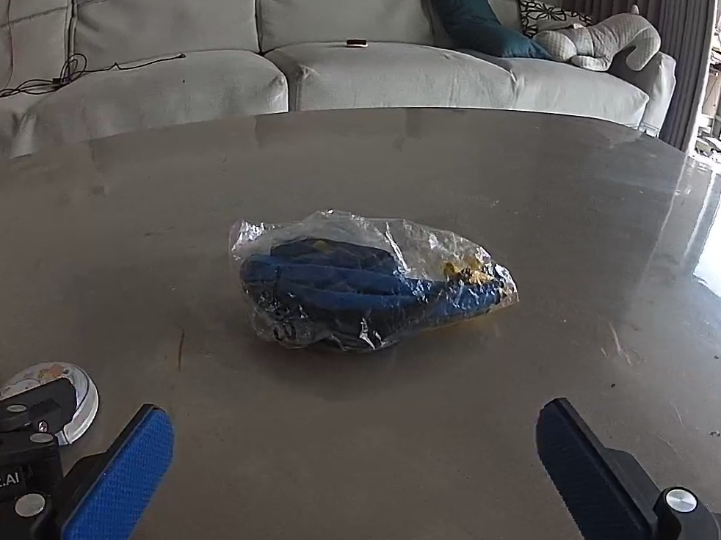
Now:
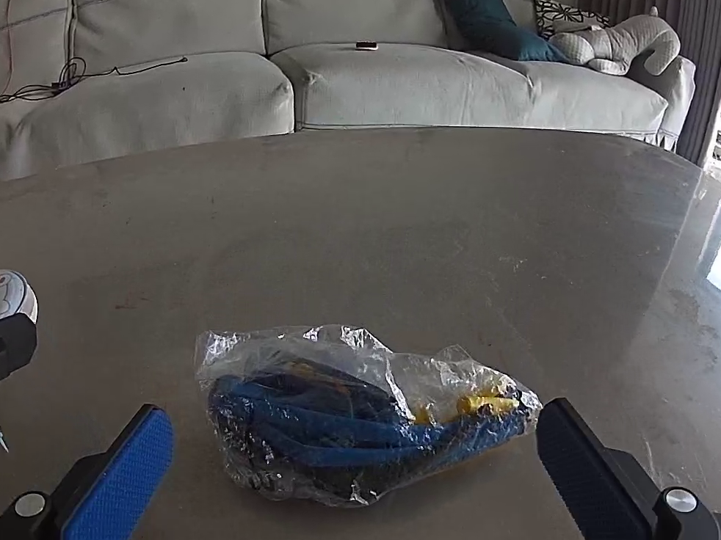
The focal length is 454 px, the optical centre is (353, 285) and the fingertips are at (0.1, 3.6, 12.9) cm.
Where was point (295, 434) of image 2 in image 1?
[314, 283]
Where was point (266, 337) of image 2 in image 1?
[287, 227]
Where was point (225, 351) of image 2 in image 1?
[254, 236]
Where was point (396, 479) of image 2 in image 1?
[397, 323]
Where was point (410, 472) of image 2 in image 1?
[409, 317]
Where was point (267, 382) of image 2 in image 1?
[290, 252]
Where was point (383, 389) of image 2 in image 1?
[384, 248]
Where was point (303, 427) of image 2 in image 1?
[321, 277]
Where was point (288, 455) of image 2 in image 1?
[308, 302]
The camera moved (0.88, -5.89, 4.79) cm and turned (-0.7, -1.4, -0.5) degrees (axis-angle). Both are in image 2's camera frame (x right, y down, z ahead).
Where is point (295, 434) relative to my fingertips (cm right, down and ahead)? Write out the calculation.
Match in image 1: (314, 283)
Lens distortion: small
With the camera's turn undone = (314, 283) rotated by (0.7, 1.4, 0.5) degrees = (325, 277)
Parallax in y = 277 - 434 = -157 px
Pixels from centre = 277 - 285 = -8 px
Depth = (focal length × move down - pixels from centre × move ahead) / parallax = (454 × (-5.89) - (-8) × 4.79) / (-157) = (-2674.06 - (-38.32)) / (-157) = -2635.74 / (-157) = 16.8 cm
Right of the camera ≈ -2.2 cm
Down from the camera ≈ 5.8 cm
Offset = (right, down, depth) - fingertips = (-2.2, 5.8, 16.8) - (0.1, 3.6, 12.9) = (-2.3, 2.2, 3.9) cm
Between the fingers? no
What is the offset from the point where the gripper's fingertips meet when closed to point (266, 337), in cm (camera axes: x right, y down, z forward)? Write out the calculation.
Match in image 1: (287, 227)
Lens distortion: small
With the camera's turn undone = (287, 227) rotated by (0.7, 1.4, 0.5) degrees = (299, 221)
Parallax in y = 221 - 337 = -116 px
Pixels from centre = 221 - 285 = -64 px
Depth = (focal length × move down - pixels from centre × move ahead) / parallax = (454 × (-5.89) - (-64) × 4.79) / (-116) = (-2674.06 - (-306.56)) / (-116) = -2367.5 / (-116) = 20.4 cm
Right of the camera = (x - centre x) × depth / focal length = (266 - 353) × 20.4 / 454 = -3.9 cm
Down from the camera = (y - centre y) × depth / focal length = (337 - 285) × 20.4 / 454 = 2.3 cm
Offset = (right, down, depth) - fingertips = (-3.9, 2.3, 20.4) - (0.1, 3.6, 12.9) = (-4.0, -1.3, 7.5) cm
Between the fingers? no
